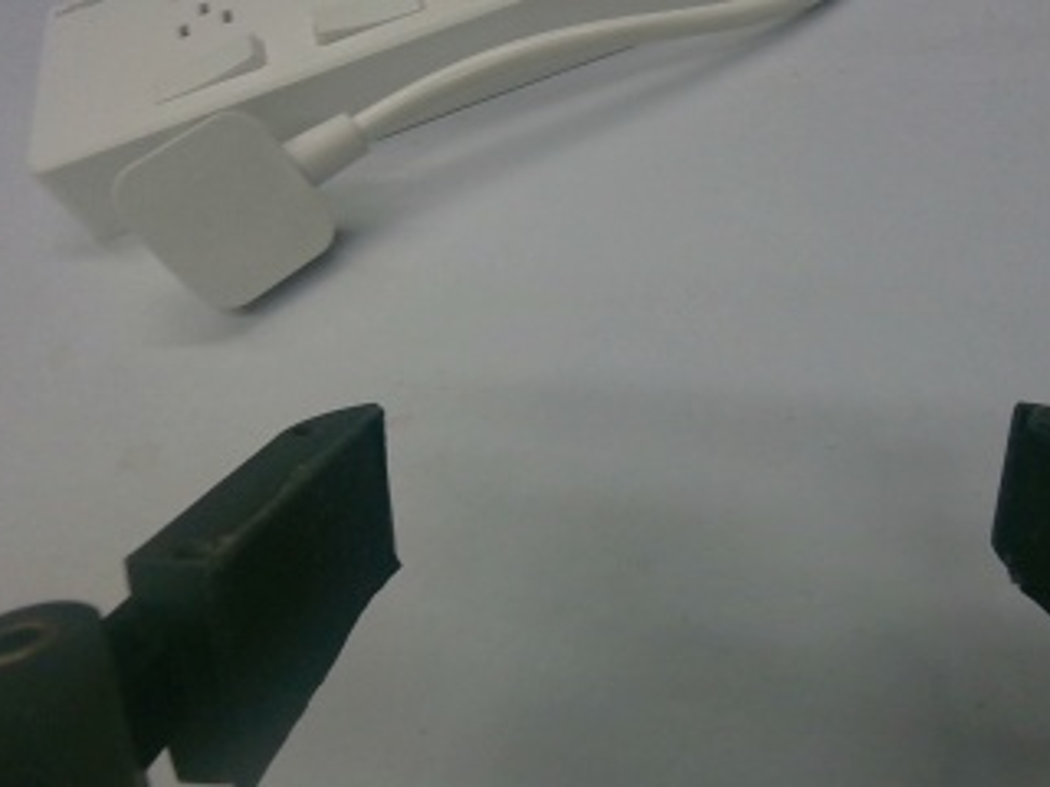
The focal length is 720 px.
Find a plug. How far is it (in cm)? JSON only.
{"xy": [218, 204], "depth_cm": 15.9}
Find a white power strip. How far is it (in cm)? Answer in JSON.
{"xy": [155, 63], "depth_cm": 19.6}
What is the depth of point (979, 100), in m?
0.183
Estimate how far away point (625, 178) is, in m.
0.183
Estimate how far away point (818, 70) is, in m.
0.197
